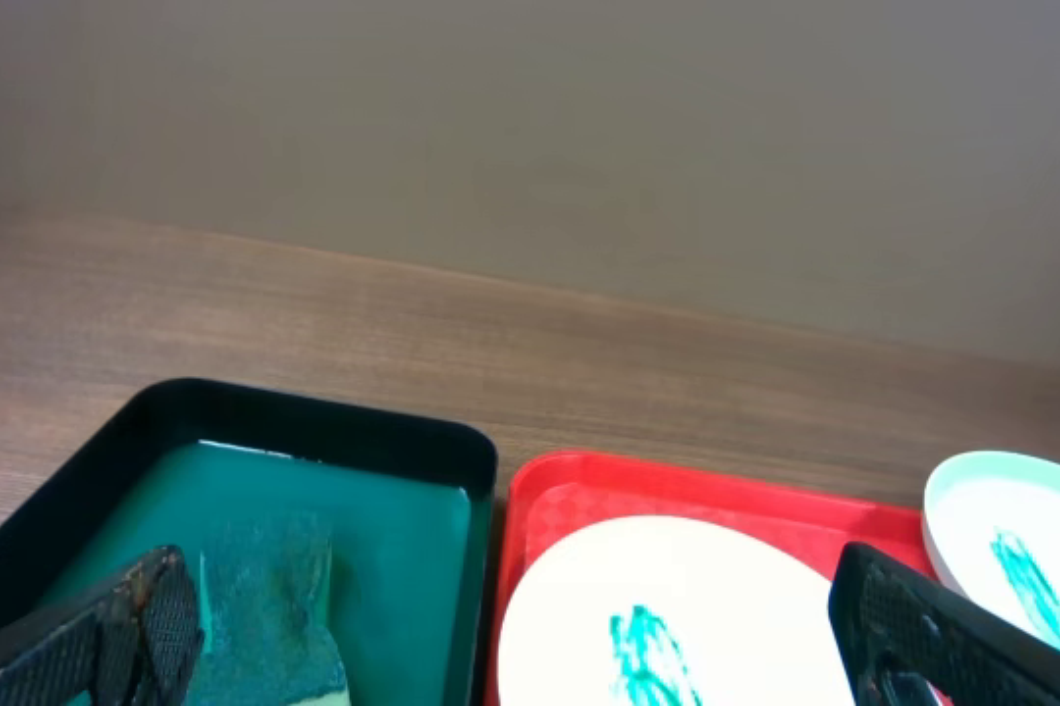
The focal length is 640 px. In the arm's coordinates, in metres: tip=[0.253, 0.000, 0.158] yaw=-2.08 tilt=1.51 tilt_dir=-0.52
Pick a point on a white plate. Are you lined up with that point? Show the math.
White plate: at (672, 608)
Going straight down, the gripper lands: below the picture
Error right in the picture ≈ 0.106 m
Error up in the picture ≈ 0.139 m
Picture right, in the arm's axes = (cos(yaw), sin(yaw)) = (cos(-2.08), sin(-2.08)) = (-0.487, -0.873)
Picture up, in the arm's axes = (-sin(yaw), cos(yaw)) = (0.873, -0.487)
Move = error right × picture right + error up × picture up = 0.106 × (-0.487, -0.873) + 0.139 × (0.873, -0.487) = (0.070, -0.160) m
New position = tip + move = (0.253, 0.000) + (0.070, -0.160) = (0.323, -0.160) m
Distance to move = √(0.070² + (-0.160)²) = 0.175 m
Lined up (within 0.02 m)? 0.175 ≥ 0.02, so no
